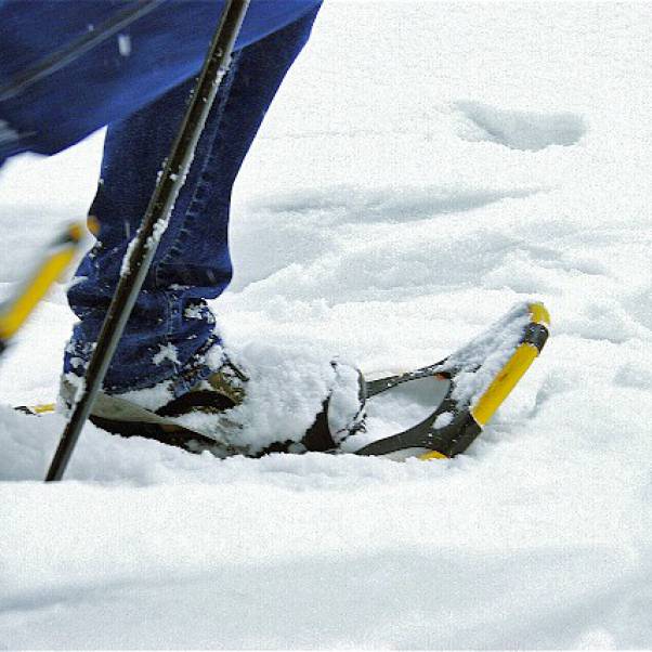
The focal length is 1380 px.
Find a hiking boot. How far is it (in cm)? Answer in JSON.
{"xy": [239, 411], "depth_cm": 138.6}
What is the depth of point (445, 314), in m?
1.871
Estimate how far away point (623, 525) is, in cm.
116.8
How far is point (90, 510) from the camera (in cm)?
108.6
